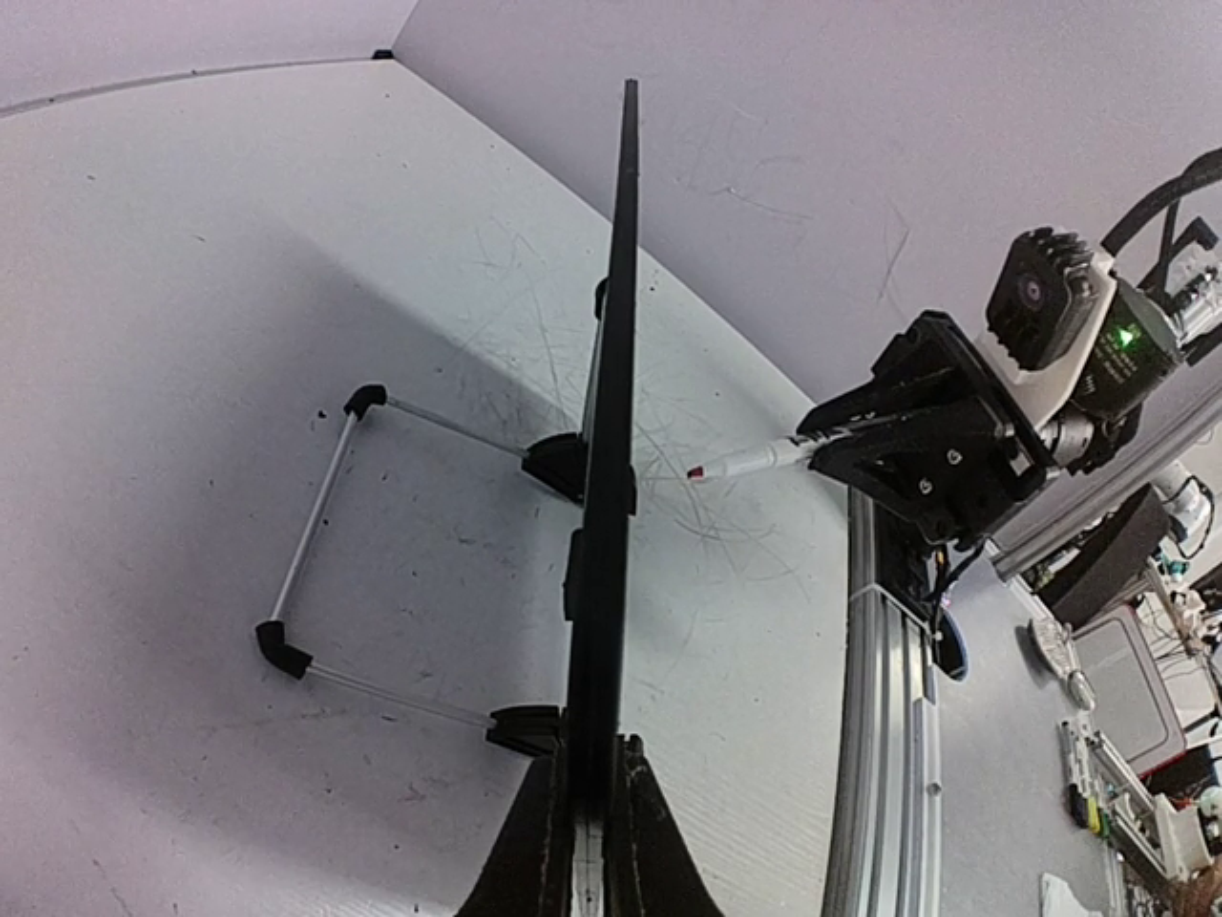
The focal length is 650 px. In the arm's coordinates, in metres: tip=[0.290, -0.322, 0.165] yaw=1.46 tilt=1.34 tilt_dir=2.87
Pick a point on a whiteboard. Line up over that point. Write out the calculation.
Whiteboard: at (613, 383)
Going straight down, the gripper lands at: (344, 879)
Gap right in the image: about -0.021 m (as if seen from straight overhead; perspective puts the point's pixel right of the landing spot)
Gap up in the image: about 0.046 m
Image right, in the arm's axes = (cos(yaw), sin(yaw)) = (cos(1.46), sin(1.46)) = (0.111, 0.994)
Image up, in the arm's axes = (-sin(yaw), cos(yaw)) = (-0.994, 0.111)
Move = gap right * image right + gap up * image up = -0.021 * (0.111, 0.994) + 0.046 * (-0.994, 0.111) = (-0.048, -0.016) m
Goal = tip + move = (0.290, -0.322) + (-0.048, -0.016) = (0.242, -0.338) m
Distance to move = sqrt((-0.048)^2 + (-0.016)^2) = 0.051 m
Already lined up (within 0.02 m)? 0.051 >= 0.02, so no
